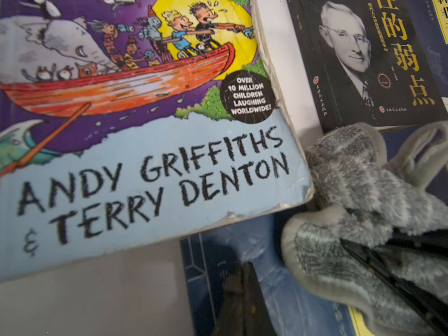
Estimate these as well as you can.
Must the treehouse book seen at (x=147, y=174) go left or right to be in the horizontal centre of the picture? right
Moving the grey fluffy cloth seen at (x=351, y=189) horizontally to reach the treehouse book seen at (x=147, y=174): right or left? left
